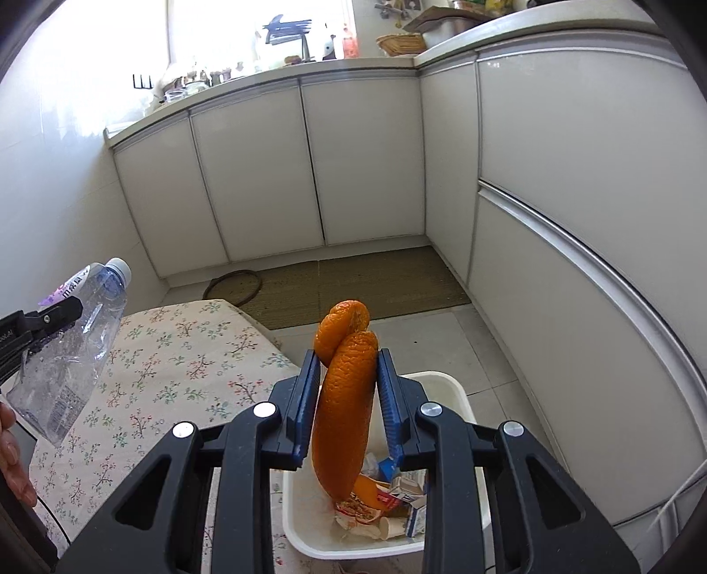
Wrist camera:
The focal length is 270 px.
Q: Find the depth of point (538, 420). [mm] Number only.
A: 464
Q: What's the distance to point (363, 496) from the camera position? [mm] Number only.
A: 350
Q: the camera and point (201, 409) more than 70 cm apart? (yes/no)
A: No
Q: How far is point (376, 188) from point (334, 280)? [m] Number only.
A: 0.371
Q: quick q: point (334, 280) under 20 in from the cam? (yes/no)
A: No
